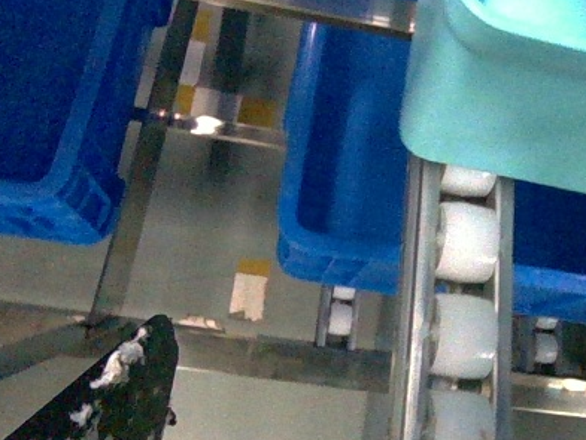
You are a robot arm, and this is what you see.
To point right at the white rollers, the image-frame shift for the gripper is down.
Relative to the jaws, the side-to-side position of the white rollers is 24 mm right.
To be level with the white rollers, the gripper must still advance 90 mm.
